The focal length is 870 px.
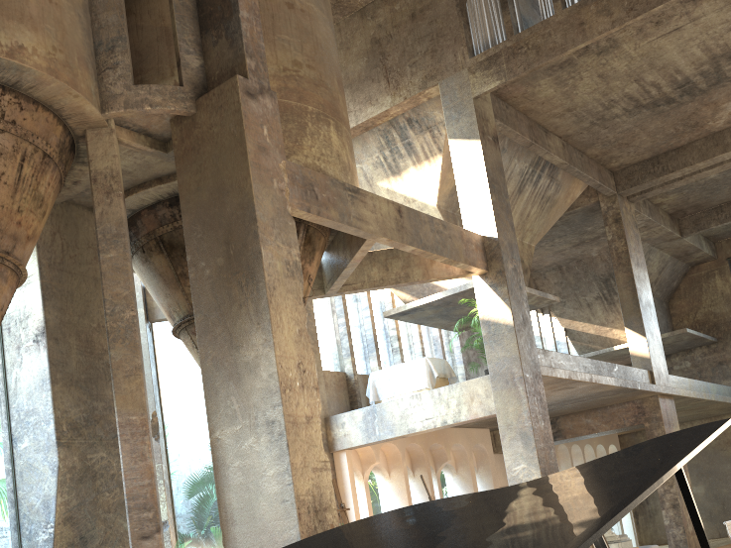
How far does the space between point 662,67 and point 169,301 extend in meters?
10.6

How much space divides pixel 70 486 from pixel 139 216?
3.85 metres

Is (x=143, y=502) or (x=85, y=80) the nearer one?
(x=143, y=502)

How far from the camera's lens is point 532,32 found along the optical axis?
15568 millimetres

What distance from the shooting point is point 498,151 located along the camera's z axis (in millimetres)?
16286

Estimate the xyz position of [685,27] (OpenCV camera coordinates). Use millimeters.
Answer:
(5481, -4154, 16228)

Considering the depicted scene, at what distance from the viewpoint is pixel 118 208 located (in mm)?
9590

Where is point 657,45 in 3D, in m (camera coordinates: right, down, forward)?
(5.14, -3.97, 16.64)

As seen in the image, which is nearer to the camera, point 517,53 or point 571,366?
point 517,53

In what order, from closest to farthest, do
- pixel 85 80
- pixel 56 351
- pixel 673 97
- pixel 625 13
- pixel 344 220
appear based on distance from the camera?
pixel 85 80 → pixel 56 351 → pixel 344 220 → pixel 625 13 → pixel 673 97

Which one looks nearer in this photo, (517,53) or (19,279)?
(19,279)

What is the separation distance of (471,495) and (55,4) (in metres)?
8.42

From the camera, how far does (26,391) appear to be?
1085cm

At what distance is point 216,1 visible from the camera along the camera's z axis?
33.6 ft

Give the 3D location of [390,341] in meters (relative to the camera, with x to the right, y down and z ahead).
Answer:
(0.58, 1.57, 20.38)

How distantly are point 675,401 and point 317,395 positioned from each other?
52.3 feet

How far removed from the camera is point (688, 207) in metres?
25.6

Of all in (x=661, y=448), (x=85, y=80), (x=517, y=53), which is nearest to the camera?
(x=661, y=448)

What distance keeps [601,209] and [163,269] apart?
13.1 metres

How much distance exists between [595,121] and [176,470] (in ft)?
124

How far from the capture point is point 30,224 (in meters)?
9.39

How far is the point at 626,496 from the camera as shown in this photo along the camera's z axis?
1.70 meters

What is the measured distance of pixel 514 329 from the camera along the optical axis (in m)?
14.8
